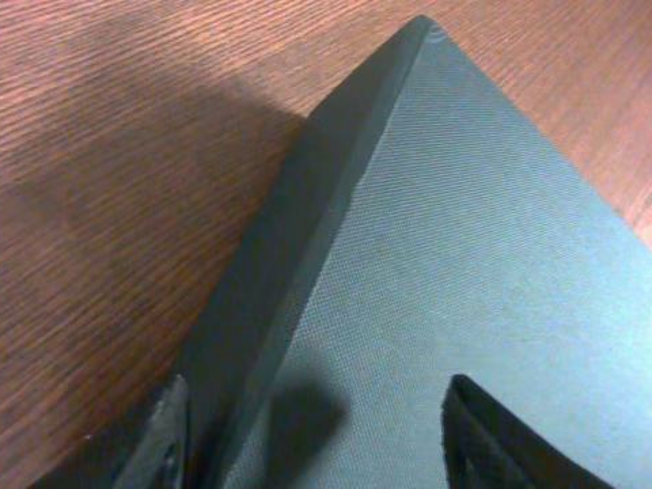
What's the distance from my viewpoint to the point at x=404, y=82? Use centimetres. 13.4 cm
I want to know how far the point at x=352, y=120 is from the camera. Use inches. 5.6 in
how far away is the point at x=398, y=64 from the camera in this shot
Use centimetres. 13.8 cm
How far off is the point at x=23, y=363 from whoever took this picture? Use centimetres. 14.2 cm
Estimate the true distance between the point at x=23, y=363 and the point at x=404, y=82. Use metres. 0.151 m
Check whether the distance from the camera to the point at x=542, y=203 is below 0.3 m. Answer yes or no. yes
